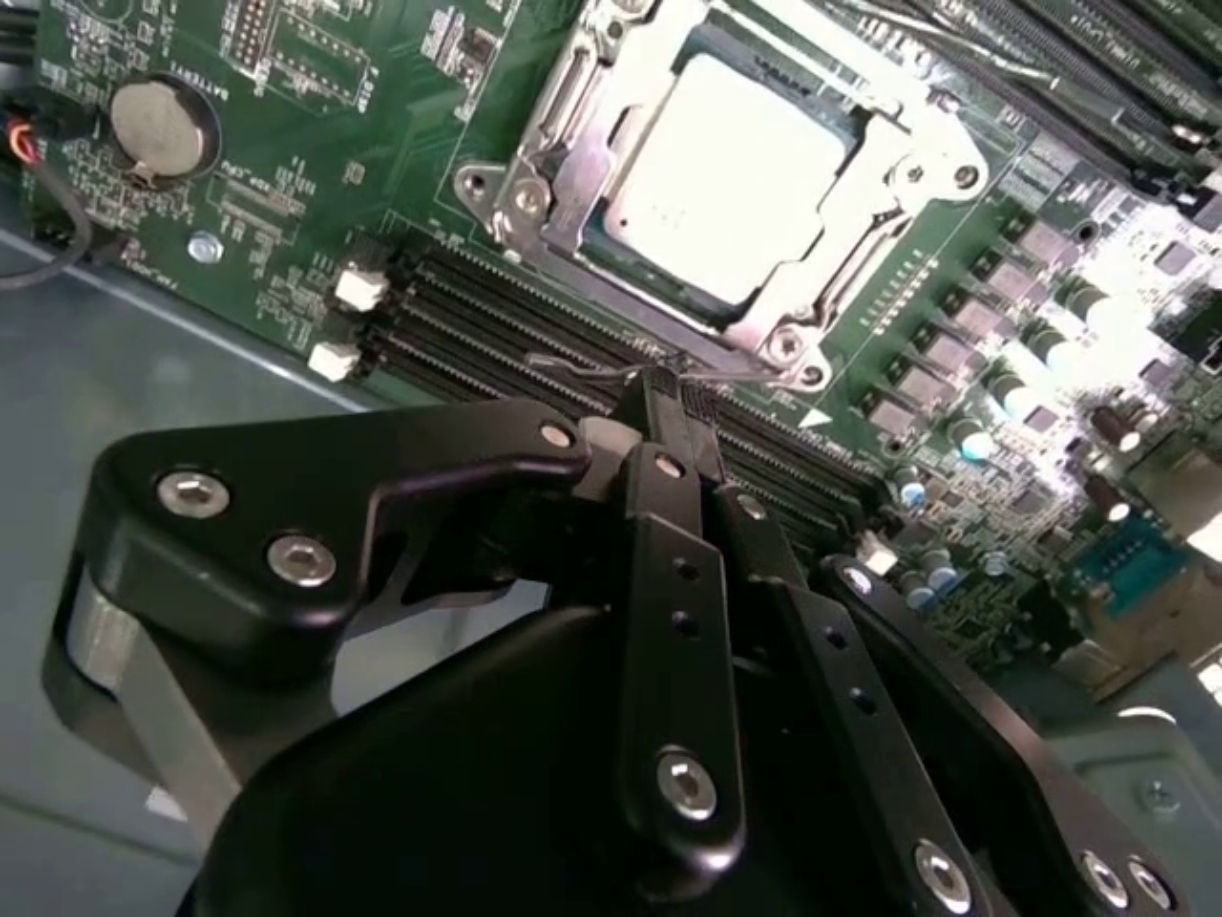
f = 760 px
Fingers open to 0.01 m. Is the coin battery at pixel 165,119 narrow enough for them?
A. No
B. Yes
A. No
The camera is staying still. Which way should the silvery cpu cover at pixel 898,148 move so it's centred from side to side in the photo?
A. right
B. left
B. left
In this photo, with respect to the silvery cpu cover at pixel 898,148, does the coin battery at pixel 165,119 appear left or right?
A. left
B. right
A. left
